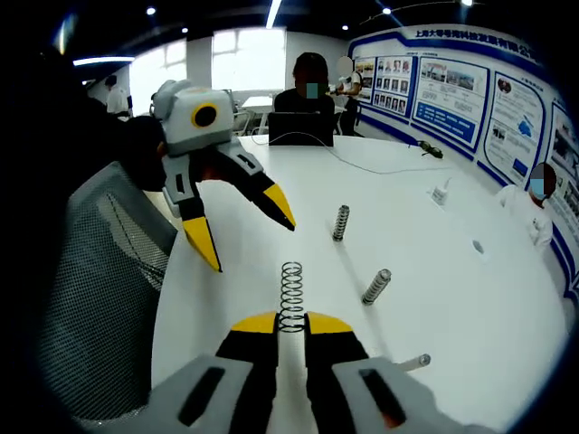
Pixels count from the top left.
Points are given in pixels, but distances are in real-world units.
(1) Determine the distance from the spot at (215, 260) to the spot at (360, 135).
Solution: 415.2 cm
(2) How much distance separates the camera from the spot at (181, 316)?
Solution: 17.4 cm
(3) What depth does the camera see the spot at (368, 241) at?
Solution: 28.0 cm
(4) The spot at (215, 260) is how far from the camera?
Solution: 13.7 cm
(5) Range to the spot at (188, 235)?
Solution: 13.8 cm
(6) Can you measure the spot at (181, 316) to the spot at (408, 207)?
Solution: 44.9 cm
